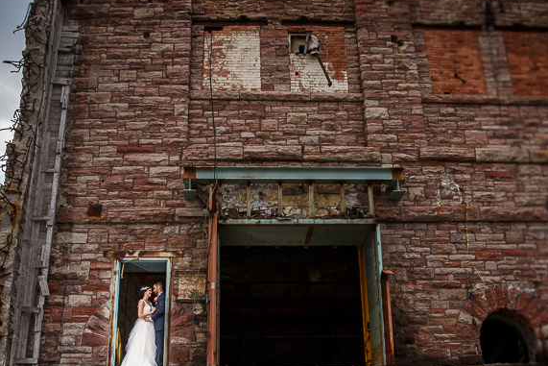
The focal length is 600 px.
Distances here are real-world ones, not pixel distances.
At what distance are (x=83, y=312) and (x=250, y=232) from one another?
2387mm

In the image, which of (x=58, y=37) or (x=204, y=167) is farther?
(x=58, y=37)

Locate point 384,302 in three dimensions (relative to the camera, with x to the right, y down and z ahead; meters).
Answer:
(1.42, 1.53, 7.65)

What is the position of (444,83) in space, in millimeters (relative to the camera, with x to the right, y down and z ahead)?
(2699, -1574, 9411)

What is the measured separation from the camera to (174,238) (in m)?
8.29

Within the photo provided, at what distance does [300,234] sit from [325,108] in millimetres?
2080

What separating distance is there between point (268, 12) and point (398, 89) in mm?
2492

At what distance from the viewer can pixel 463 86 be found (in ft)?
30.9

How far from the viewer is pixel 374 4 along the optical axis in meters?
9.87

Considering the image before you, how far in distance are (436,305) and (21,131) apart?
621cm

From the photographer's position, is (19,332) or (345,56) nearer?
(19,332)

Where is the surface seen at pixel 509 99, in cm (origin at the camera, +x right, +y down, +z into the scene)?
(368, -130, 926)

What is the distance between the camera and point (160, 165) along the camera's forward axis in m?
8.72

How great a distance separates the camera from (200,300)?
7.96 metres

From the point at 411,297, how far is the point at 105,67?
567cm

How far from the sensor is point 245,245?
345 inches

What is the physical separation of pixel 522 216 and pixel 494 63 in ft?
8.66

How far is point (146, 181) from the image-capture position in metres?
8.62

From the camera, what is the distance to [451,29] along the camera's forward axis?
9842 mm

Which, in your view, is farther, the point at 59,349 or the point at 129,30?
the point at 129,30

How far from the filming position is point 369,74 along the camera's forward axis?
9.33 meters
